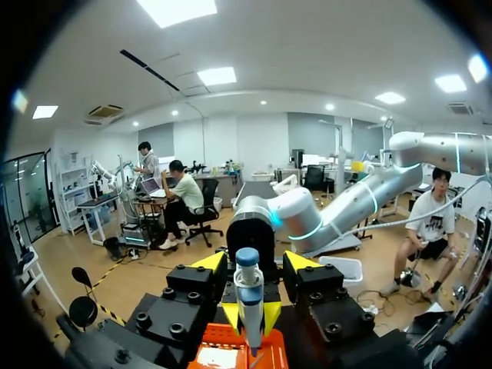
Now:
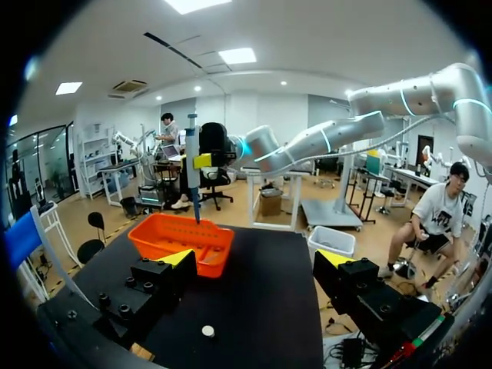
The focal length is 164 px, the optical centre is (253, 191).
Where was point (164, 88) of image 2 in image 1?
[140, 113]
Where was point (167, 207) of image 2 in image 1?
[154, 247]
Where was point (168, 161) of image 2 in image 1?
[150, 198]
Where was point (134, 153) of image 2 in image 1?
[112, 188]
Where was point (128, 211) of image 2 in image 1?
[113, 253]
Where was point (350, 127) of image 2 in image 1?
[395, 182]
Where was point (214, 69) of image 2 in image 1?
[192, 91]
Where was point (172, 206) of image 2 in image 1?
[160, 246]
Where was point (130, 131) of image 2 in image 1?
[107, 160]
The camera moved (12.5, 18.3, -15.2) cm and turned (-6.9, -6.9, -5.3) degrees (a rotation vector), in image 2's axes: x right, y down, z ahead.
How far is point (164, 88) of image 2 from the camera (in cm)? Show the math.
Match in image 1: (140, 113)
Lens distortion: too large to triangulate
Depth by eye ≈ 304.9 cm
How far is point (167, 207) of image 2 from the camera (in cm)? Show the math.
Match in image 1: (154, 247)
Lens distortion: too large to triangulate
Depth by eye ≈ 234.6 cm
